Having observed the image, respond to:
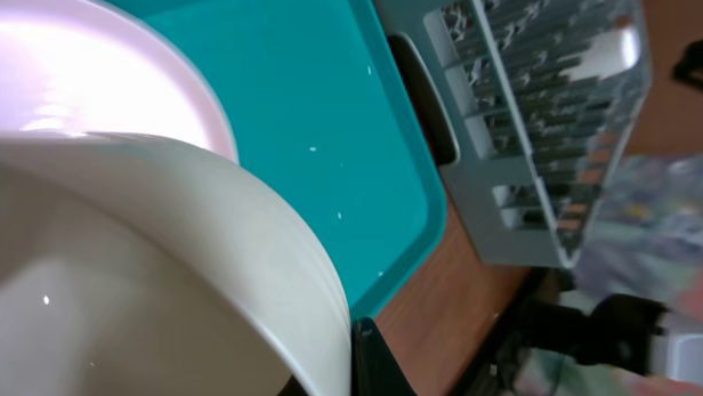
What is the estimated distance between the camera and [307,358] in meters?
0.063

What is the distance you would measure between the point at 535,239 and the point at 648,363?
16.8 cm

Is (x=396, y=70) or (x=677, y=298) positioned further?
(x=677, y=298)

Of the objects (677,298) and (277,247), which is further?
(677,298)

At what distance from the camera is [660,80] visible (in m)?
0.729

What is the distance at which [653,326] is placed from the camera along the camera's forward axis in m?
0.388

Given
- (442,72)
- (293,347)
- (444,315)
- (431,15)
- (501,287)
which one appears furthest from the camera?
(501,287)

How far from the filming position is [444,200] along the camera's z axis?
1.345 feet

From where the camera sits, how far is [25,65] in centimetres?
18.6

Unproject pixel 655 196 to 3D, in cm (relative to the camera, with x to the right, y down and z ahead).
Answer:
(72.3, -0.3, 87.6)

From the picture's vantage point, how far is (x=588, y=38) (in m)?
0.542

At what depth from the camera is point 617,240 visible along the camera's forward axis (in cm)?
93.8

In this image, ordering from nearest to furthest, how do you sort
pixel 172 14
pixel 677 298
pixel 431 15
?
pixel 172 14
pixel 431 15
pixel 677 298

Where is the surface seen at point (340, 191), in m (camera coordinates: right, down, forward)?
(-0.010, -0.006, 0.334)

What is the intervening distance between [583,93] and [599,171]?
0.114 m

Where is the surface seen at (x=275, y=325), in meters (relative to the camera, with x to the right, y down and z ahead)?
(-0.013, 0.022, 0.064)

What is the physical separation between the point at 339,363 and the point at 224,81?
24.3cm

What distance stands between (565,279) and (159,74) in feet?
2.069

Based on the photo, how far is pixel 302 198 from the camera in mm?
308

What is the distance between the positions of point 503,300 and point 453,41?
1.218 feet

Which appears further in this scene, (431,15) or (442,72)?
(442,72)

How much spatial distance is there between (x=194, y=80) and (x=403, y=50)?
0.212 meters

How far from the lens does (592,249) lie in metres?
0.973
